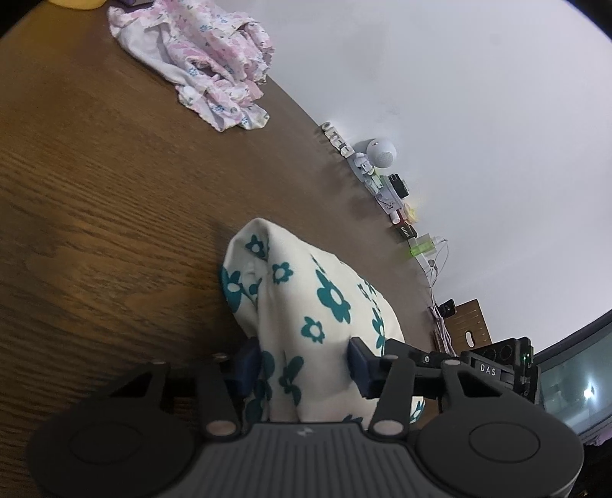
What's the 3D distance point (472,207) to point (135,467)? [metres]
1.227 metres.
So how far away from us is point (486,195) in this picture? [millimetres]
931 millimetres.
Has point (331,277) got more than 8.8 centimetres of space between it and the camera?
Yes.
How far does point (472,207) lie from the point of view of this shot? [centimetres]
98.8 centimetres.
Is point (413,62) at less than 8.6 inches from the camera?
No.
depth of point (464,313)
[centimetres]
131.8 centimetres.
